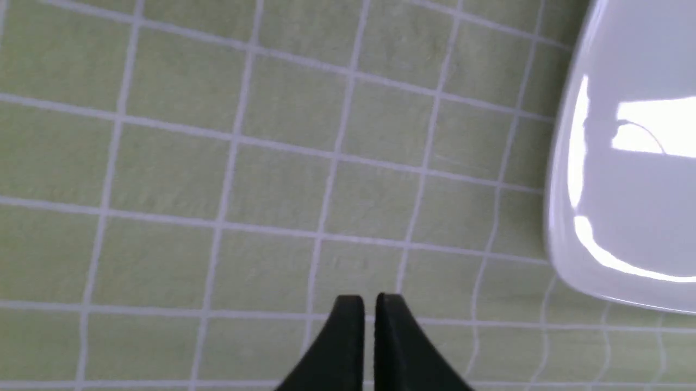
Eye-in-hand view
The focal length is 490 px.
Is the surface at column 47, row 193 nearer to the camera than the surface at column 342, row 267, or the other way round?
the surface at column 47, row 193
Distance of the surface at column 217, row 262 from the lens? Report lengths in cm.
23 cm
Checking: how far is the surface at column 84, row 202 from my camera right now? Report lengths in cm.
21 cm
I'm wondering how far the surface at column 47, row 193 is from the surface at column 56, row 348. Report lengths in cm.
7 cm
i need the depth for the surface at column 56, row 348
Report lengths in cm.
22 cm
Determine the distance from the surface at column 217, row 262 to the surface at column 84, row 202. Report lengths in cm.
6 cm
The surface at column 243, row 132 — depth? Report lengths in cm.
23 cm
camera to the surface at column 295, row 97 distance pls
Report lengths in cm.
23 cm
